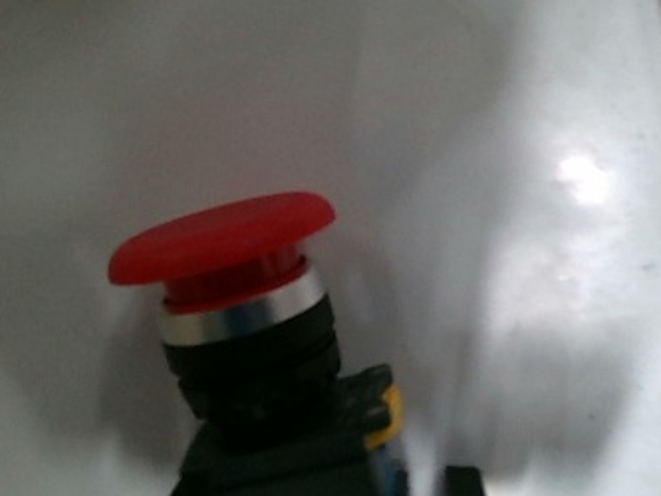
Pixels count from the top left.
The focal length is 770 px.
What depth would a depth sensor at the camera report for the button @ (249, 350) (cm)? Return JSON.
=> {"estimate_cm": 13.8}
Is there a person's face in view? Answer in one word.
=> No
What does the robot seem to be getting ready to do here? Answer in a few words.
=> Press or pick up the red button
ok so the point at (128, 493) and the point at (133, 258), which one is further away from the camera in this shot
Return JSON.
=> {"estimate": "point at (128, 493)"}
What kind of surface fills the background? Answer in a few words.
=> A shiny, pale grey surface
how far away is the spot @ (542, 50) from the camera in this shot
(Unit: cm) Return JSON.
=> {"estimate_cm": 15.2}
